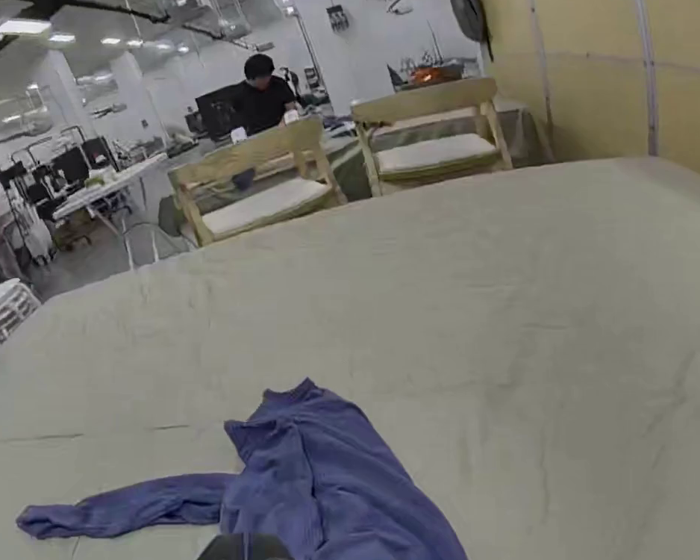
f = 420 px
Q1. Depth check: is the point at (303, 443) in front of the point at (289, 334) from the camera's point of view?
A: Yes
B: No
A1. A

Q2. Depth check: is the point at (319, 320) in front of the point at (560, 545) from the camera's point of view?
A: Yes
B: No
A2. B

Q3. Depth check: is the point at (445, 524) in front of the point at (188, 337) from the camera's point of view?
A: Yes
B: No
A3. A

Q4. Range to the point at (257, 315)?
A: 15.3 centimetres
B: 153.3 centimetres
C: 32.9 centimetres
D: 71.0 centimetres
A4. D

